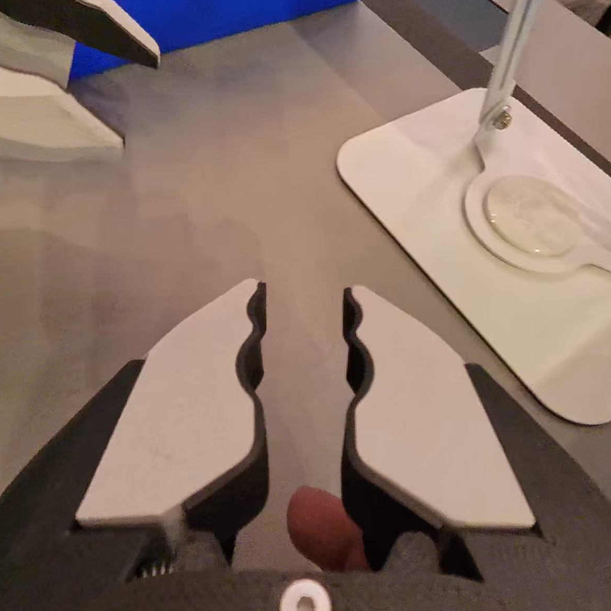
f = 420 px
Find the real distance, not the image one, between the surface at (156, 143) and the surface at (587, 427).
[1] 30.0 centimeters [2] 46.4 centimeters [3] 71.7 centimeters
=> [1]
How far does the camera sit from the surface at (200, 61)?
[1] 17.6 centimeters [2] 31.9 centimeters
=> [2]
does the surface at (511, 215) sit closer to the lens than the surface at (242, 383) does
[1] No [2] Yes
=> [1]
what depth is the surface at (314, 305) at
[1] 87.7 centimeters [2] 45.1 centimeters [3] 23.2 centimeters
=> [3]
